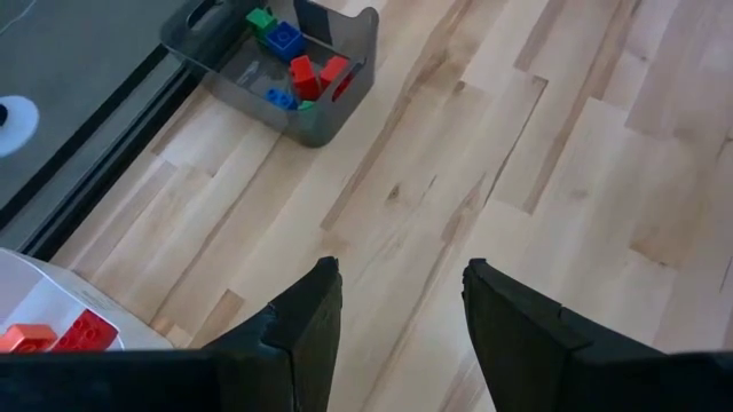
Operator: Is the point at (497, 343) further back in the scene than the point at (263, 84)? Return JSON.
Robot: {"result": false}
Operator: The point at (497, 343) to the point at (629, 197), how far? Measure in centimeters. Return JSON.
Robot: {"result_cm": 35.3}
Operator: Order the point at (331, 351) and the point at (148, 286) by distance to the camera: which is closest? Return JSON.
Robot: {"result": "point at (331, 351)"}
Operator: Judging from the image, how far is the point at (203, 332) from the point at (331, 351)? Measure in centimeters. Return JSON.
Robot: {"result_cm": 30.5}
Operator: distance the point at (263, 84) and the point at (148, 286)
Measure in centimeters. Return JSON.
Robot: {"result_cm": 25.3}
